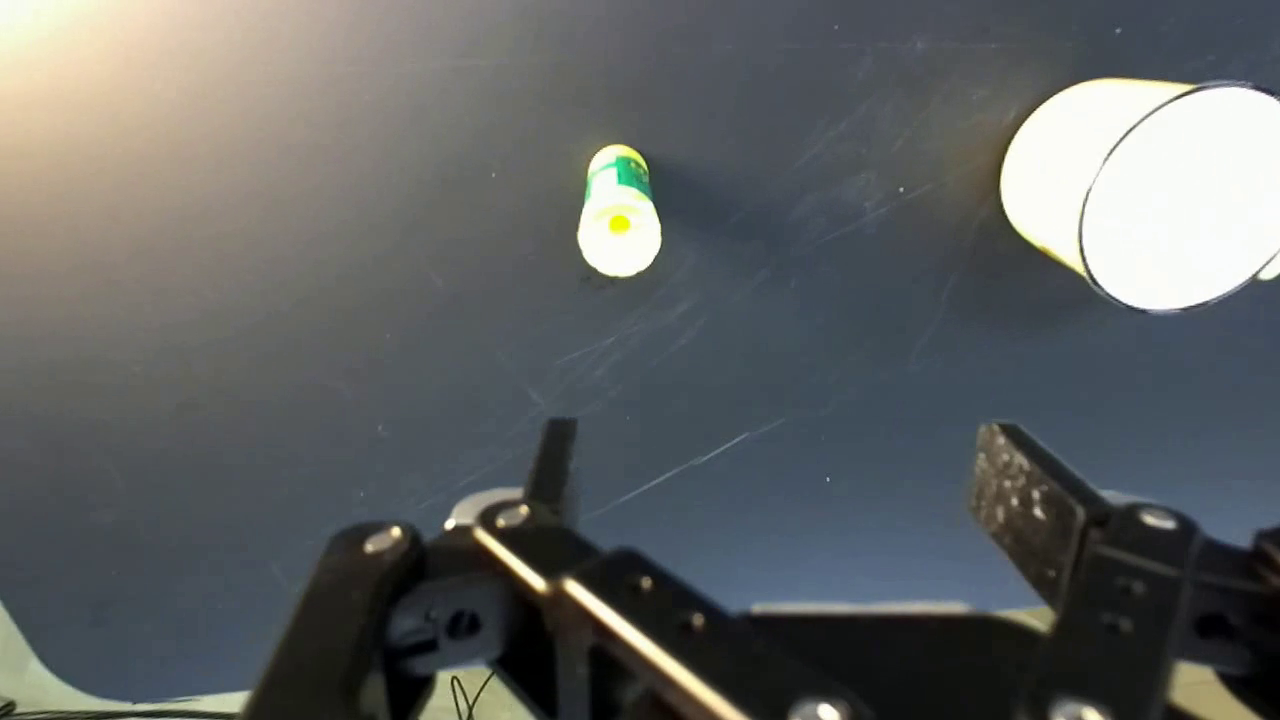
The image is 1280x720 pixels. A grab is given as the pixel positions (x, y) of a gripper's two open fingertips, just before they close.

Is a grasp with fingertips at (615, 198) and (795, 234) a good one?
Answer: No

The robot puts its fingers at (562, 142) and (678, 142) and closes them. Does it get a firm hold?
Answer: No

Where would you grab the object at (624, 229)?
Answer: [[556, 214], [682, 215]]

